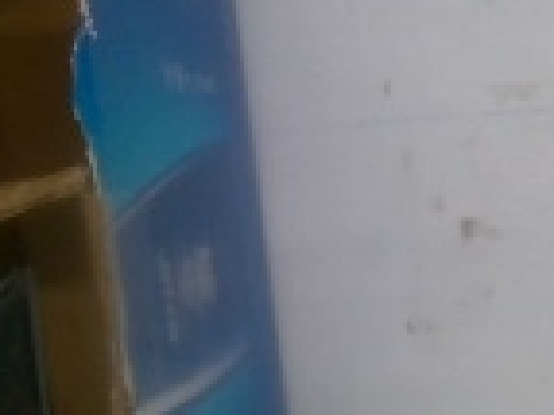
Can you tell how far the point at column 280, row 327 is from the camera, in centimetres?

31.9

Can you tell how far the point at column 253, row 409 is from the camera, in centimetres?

26.3

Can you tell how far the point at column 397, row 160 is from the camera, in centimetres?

30.5

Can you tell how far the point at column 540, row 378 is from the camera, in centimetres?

30.6

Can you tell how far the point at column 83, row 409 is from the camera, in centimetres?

33.1

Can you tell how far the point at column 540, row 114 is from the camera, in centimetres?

29.6

